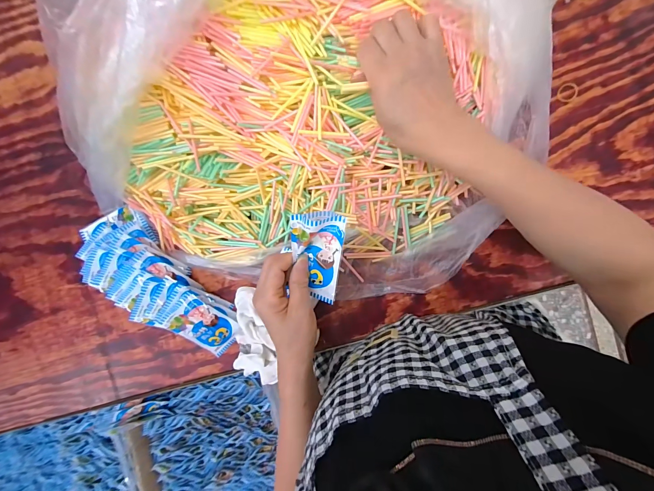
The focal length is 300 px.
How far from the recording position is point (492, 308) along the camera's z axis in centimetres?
38.7

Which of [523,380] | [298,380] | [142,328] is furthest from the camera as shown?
[142,328]

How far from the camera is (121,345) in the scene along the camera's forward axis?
1.553 ft

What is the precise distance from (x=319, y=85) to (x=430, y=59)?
0.446ft

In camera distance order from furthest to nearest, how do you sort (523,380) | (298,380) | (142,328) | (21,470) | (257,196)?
(21,470)
(142,328)
(257,196)
(298,380)
(523,380)

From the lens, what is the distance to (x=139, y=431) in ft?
2.003

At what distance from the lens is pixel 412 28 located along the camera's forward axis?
0.275 m

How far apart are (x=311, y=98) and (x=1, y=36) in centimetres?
51.8

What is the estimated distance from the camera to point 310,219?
0.306 metres

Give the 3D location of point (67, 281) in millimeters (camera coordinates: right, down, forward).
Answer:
(-417, 57, 477)

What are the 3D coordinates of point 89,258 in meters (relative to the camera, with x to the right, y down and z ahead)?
(-0.323, 0.018, 0.404)

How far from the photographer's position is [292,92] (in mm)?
355

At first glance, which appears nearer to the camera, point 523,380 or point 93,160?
point 523,380

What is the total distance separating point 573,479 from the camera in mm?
154

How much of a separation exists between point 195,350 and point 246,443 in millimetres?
295

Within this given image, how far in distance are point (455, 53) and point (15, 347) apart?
2.534 feet

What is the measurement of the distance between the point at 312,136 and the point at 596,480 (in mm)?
364

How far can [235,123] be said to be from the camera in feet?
1.192

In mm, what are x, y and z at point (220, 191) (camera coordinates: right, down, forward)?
(-141, -71, 393)

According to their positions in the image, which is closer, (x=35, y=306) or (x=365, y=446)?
(x=365, y=446)

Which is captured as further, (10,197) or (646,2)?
(10,197)

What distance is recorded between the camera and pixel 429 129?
0.273 m

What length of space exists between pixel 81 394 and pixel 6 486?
0.549m
